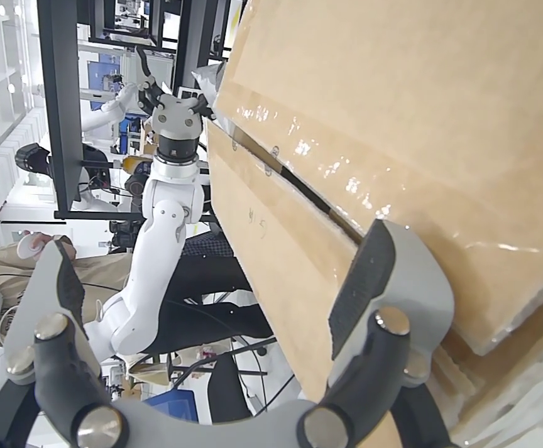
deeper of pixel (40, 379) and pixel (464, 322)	pixel (464, 322)
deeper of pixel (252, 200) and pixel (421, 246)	pixel (252, 200)
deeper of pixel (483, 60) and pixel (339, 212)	pixel (339, 212)
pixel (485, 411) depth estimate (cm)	9.4
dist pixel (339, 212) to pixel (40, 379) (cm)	12.0
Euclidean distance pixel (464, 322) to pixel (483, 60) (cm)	7.8
